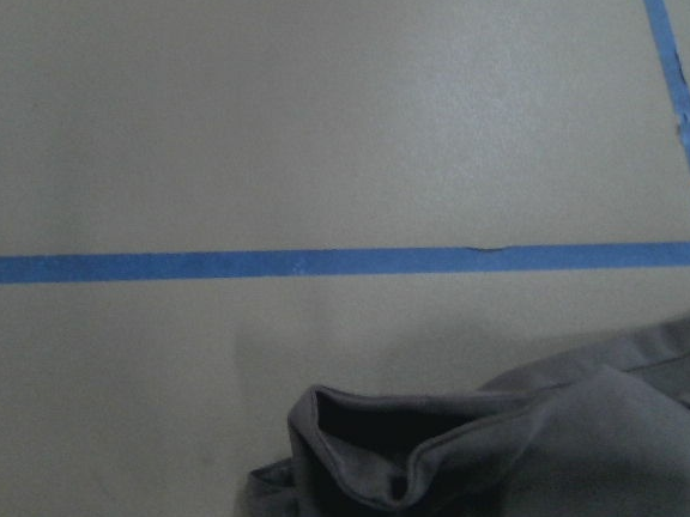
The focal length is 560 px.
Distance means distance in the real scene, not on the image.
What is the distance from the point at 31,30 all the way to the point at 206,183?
0.10 meters

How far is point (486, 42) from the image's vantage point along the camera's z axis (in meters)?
0.24

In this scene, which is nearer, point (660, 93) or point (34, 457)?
point (34, 457)

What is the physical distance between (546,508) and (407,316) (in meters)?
0.08

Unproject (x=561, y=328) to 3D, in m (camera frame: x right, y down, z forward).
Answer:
(0.079, 0.026, 0.205)

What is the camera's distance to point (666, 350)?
0.675 ft

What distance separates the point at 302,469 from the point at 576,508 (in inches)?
3.52

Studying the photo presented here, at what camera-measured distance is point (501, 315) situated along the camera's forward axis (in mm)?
205

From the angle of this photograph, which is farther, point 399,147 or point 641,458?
point 399,147

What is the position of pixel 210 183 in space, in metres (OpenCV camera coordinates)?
(-0.051, -0.028, 0.209)

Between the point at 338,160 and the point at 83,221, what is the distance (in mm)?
97

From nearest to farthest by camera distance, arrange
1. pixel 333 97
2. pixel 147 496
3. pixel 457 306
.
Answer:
pixel 147 496, pixel 457 306, pixel 333 97

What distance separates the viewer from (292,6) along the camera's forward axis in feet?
0.77

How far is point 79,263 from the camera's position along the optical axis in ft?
0.64

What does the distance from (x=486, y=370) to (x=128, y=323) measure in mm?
127

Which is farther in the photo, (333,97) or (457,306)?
(333,97)

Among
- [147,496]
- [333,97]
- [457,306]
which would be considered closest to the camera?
[147,496]

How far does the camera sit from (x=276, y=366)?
0.632ft

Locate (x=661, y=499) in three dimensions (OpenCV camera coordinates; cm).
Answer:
(10.1, 7.7, 17.7)

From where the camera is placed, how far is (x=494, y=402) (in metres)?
0.19

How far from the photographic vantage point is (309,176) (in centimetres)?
21.4

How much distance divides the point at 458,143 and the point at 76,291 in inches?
6.05

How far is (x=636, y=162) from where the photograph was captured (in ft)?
0.75
